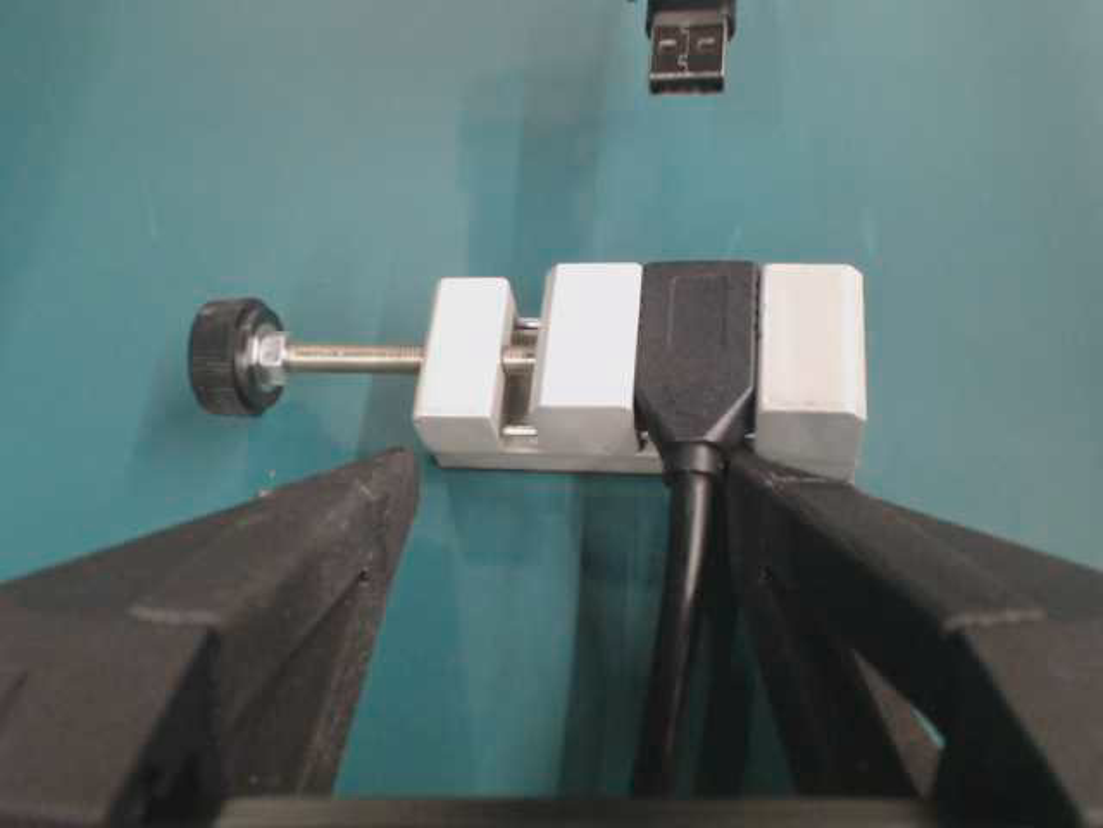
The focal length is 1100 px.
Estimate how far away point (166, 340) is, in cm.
18.9
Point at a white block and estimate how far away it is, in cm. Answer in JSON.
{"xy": [586, 354], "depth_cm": 14.6}
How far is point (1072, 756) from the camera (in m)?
0.066
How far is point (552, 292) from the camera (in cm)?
15.2
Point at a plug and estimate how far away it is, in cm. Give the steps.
Pixel: (693, 42)
Endpoints: (650, 47), (728, 47)
Apparent size = 728 - 650 = 78 px
Actual size ~ 1.0 cm
Depth = focal length * actual size / apparent size = 1100 * 1.0 / 78 = 14.1 cm
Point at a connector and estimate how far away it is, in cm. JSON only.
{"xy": [698, 337], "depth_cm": 14.4}
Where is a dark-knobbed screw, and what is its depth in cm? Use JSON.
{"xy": [233, 354], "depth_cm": 16.0}
